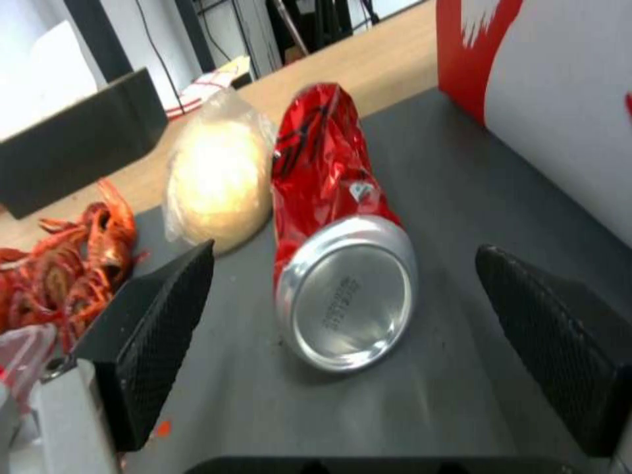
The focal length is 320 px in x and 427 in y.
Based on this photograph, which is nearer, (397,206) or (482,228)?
(482,228)

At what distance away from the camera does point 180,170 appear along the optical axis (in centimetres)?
20.9

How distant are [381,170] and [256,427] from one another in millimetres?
151

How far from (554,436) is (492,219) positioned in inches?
3.30

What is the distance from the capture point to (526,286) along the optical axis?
0.313 ft

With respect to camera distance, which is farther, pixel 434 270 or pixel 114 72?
pixel 114 72

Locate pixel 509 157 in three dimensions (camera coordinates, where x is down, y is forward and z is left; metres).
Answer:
(-0.035, 0.188, -0.114)

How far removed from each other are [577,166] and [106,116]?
503 millimetres

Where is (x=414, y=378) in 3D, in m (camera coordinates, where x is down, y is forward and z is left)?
(0.042, 0.127, -0.039)

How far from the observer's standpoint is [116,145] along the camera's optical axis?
45.0 centimetres

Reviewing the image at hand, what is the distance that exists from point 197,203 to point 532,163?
0.645ft

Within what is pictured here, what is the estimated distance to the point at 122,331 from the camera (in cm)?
7.8

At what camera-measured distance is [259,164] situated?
0.234 meters

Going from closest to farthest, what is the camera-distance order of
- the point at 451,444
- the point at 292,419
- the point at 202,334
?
the point at 451,444 < the point at 292,419 < the point at 202,334

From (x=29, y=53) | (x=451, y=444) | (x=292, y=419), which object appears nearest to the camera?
(x=451, y=444)

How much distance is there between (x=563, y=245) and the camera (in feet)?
0.456

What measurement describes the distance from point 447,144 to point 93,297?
0.259 m

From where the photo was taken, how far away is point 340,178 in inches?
5.64

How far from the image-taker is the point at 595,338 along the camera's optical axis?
74 mm

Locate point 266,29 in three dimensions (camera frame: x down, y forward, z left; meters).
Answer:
(-1.018, 2.094, 0.327)

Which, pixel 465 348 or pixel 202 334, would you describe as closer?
pixel 465 348

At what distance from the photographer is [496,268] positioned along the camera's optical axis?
0.111m

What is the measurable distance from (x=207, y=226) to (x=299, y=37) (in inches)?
90.81
